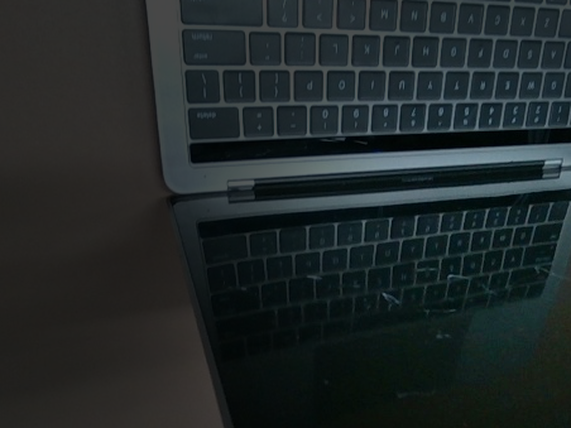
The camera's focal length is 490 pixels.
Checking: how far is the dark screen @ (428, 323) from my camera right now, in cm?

14.8 cm.

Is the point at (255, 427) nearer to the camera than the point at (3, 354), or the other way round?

The point at (255, 427).

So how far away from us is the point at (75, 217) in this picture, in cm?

26.0 cm.

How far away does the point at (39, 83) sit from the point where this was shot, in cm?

23.9 cm.

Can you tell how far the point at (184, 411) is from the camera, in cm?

31.1 cm.

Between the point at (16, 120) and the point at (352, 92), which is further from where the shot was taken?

The point at (352, 92).

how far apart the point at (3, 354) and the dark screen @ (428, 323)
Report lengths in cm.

23.6 cm.

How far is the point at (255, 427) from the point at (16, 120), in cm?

20.1 cm.

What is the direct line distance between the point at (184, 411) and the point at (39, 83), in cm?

20.8 cm.

